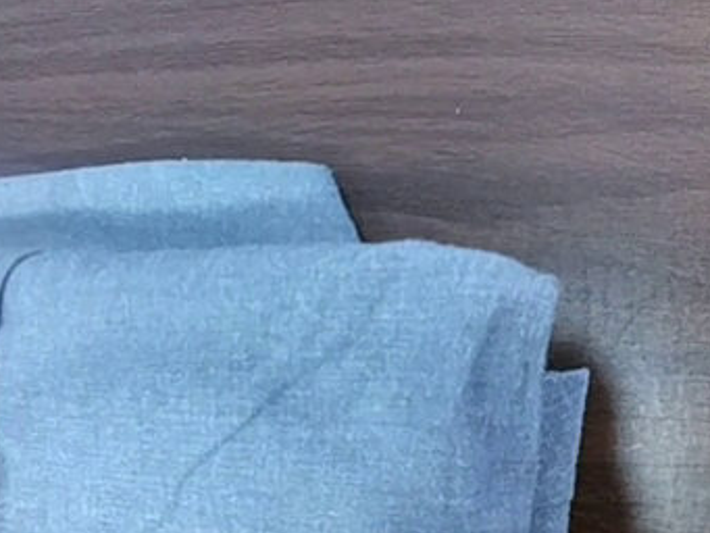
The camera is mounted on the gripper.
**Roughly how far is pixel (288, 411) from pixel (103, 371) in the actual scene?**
3.7 cm

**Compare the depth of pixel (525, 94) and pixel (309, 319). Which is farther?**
pixel (525, 94)

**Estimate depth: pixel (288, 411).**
11.5 cm

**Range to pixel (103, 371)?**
12.5 cm

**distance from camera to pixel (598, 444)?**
12.6 cm

